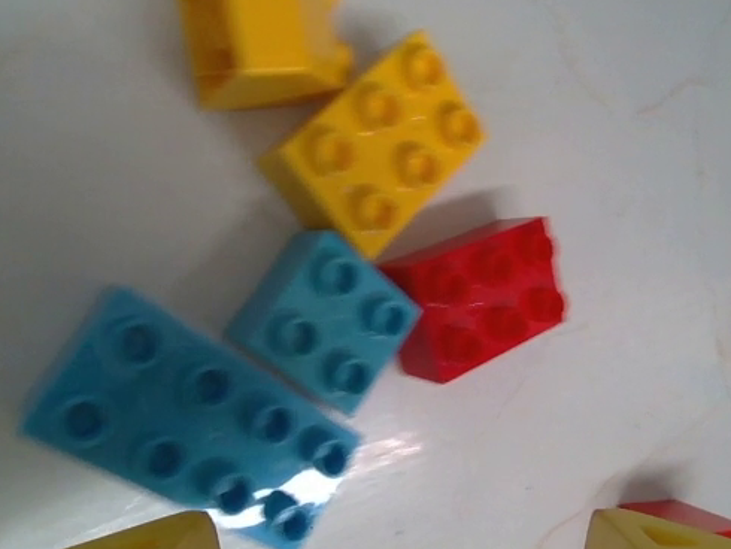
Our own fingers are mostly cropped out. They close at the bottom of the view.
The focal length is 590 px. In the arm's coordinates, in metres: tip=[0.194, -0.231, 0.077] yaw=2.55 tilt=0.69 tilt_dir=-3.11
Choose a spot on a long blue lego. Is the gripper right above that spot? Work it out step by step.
Long blue lego: at (190, 421)
Going straight down, the gripper lands at: (294, 472)
Error right in the image ≈ -0.023 m
Error up in the image ≈ 0.014 m
Image right, in the arm's axes = (cos(yaw), sin(yaw)) = (cos(2.55), sin(2.55)) = (-0.830, 0.558)
Image up, in the arm's axes = (-sin(yaw), cos(yaw)) = (-0.558, -0.830)
Move = error right * image right + error up * image up = -0.023 * (-0.830, 0.558) + 0.014 * (-0.558, -0.830) = (0.011, -0.024) m
New position = tip + move = (0.194, -0.231) + (0.011, -0.024) = (0.205, -0.255) m
Distance to move = sqrt(0.011^2 + (-0.024)^2) = 0.026 m
Lined up (within 0.02 m)? 0.026 >= 0.02, so no
